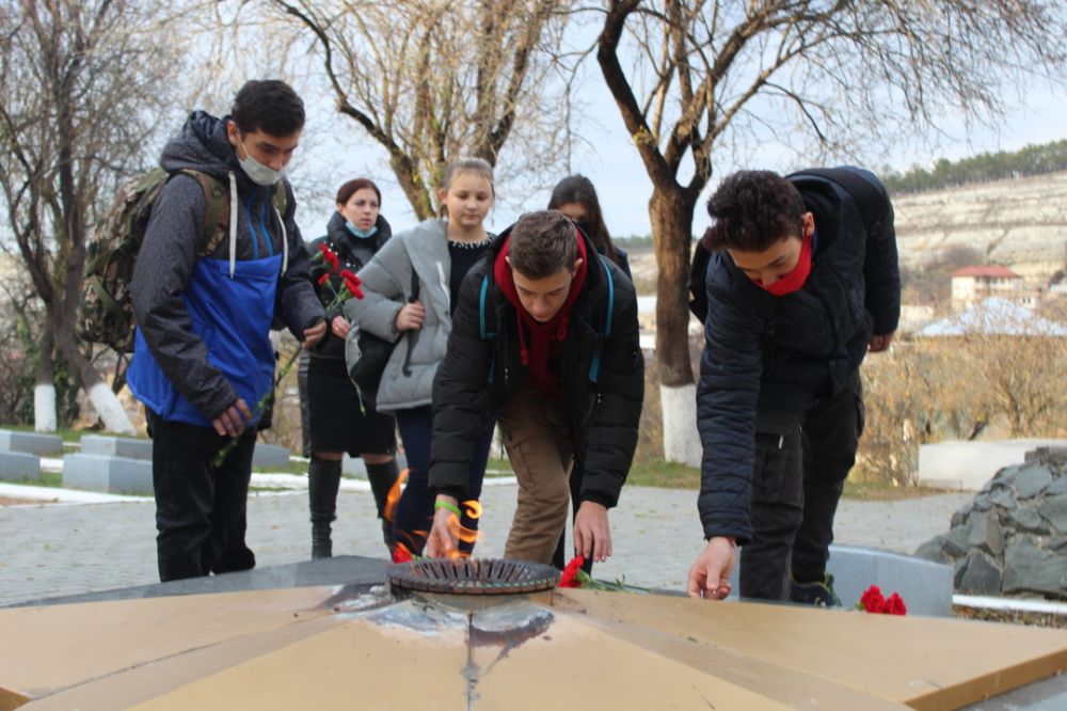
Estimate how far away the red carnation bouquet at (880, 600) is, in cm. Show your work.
Opposite edges: (860, 596), (907, 612)
Actual size ≈ 11.8 cm
Size in the image = √((907 - 860)² + (612 - 596)²) = 50 px
Focal length ≈ 1230 px
Depth = focal length · actual size / size in the image = 1230 · 11.8 / 50 = 290.3 cm
